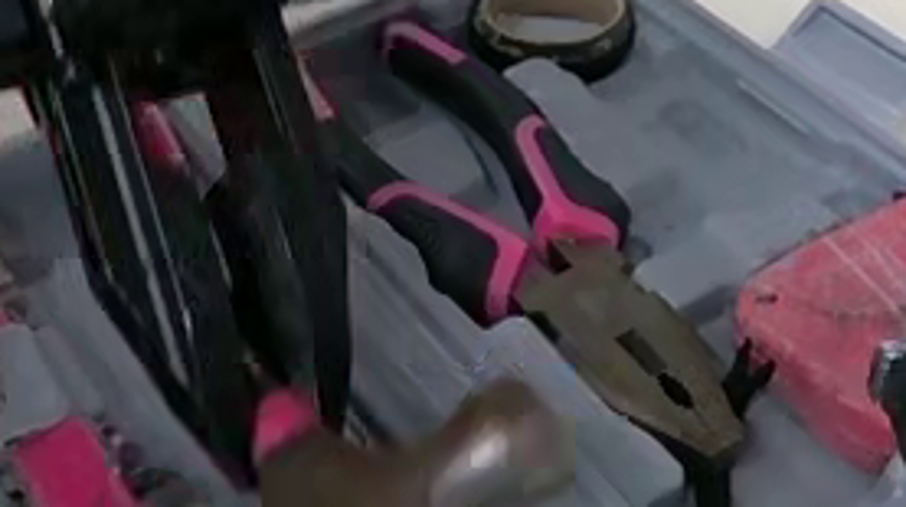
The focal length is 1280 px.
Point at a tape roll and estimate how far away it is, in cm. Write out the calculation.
Pixel: (534, 14)
Endpoints: (473, 7), (632, 31)
Size in the image = √((632 - 473)² + (31 - 7)²) = 161 px
Physical size ≈ 4.3 cm
Depth = focal length × physical size / size in the image = 1280 × 4.3 / 161 = 34.2 cm
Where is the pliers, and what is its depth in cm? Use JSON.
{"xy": [564, 276], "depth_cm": 27.7}
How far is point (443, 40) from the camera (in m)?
0.347
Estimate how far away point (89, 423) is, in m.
0.261
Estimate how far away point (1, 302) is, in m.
0.284
